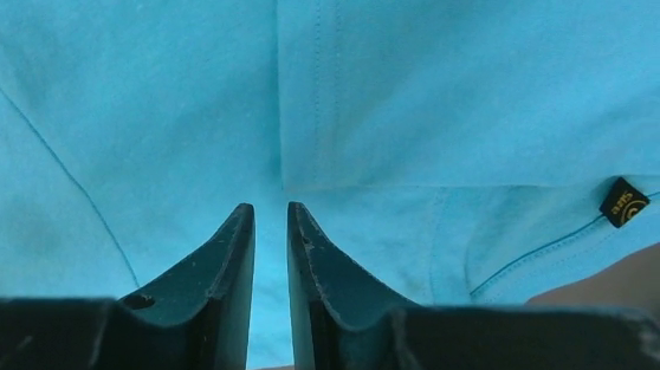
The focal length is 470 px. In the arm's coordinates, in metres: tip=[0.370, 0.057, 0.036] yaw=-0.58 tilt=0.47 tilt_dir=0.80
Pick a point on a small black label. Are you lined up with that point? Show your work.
Small black label: at (623, 201)
Where the gripper would land: (265, 185)
Gap right in the picture: about 0.137 m
Gap up in the picture: about -0.008 m
Picture right, in the arm's axes = (cos(yaw), sin(yaw)) = (cos(-0.58), sin(-0.58)) = (0.836, -0.548)
Picture up, in the arm's axes = (-sin(yaw), cos(yaw)) = (0.548, 0.836)
Move = gap right * picture right + gap up * picture up = 0.137 * (0.836, -0.548) + (-0.008) * (0.548, 0.836) = (0.110, -0.082) m
Goal = tip + move = (0.370, 0.057) + (0.110, -0.082) = (0.480, -0.025) m
Distance to move = sqrt(0.110^2 + (-0.082)^2) = 0.137 m
Lined up (within 0.02 m)? 0.137 >= 0.02, so no
